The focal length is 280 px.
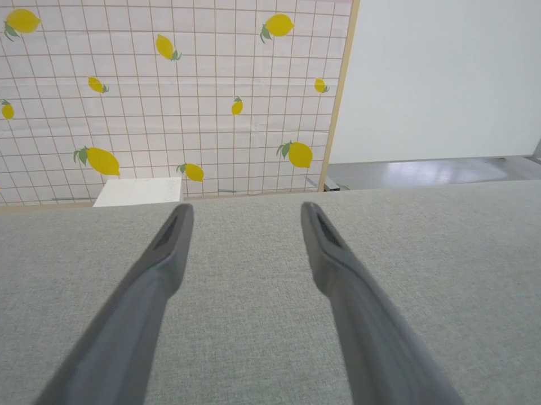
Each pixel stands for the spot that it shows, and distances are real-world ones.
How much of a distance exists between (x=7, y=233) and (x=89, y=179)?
0.557m

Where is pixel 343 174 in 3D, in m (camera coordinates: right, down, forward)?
(0.296, -0.119, 1.164)

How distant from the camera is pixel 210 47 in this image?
639mm

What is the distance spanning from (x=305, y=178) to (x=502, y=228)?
0.617m

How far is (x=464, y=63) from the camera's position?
3.377ft

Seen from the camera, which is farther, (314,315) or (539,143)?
(539,143)

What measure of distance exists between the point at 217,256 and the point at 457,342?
0.185 meters

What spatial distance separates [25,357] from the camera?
0.153 meters

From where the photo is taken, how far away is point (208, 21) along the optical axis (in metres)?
0.607

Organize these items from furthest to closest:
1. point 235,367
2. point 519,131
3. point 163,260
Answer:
point 519,131 → point 235,367 → point 163,260

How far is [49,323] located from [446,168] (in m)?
1.463

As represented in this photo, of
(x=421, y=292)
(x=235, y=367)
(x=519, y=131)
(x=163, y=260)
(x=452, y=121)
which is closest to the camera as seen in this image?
(x=163, y=260)

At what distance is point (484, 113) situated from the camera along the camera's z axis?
3.865 feet

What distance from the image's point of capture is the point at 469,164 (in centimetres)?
131.7

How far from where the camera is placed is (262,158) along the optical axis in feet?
2.760

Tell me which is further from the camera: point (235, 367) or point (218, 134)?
point (218, 134)

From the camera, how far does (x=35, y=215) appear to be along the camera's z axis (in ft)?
0.935

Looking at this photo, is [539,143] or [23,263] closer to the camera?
[23,263]

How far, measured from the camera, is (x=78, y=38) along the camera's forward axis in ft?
1.805

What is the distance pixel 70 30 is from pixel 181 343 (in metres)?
0.716

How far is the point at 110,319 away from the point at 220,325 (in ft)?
0.464

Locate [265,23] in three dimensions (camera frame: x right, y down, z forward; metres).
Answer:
(-0.010, -0.433, 0.642)

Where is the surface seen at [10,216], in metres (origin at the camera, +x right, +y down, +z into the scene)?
(-0.302, 0.018, 0.280)
